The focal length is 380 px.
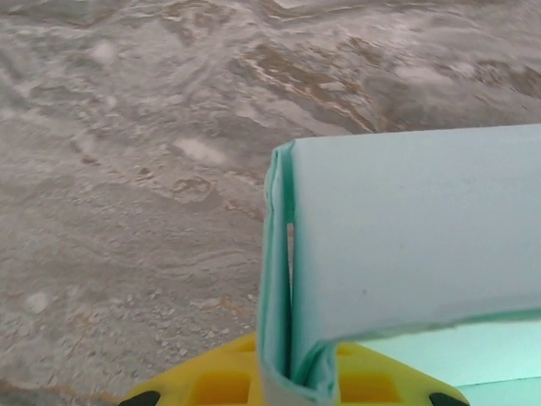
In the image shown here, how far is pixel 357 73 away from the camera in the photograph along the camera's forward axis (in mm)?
257

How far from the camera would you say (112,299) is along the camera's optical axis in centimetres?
19.0

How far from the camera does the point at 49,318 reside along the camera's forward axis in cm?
18.6

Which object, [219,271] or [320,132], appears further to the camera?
[320,132]

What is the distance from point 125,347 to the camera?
0.179 metres

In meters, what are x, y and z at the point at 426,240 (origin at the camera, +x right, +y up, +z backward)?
(0.028, -0.007, -0.067)

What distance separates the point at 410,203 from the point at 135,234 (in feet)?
0.547

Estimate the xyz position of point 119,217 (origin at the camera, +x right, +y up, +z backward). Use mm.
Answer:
(-82, -8, -211)

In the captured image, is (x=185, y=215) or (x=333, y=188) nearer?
(x=333, y=188)

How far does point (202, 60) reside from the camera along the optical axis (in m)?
0.265

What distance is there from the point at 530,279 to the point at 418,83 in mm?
221

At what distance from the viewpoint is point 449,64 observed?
10.27 inches

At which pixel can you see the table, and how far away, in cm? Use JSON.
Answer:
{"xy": [118, 171], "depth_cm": 22.4}

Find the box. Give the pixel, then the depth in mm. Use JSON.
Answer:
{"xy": [440, 237], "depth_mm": 67}

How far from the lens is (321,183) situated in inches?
3.03

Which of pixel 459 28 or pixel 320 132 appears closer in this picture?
pixel 320 132

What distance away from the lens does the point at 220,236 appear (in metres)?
0.204

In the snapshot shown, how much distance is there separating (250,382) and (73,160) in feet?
0.663
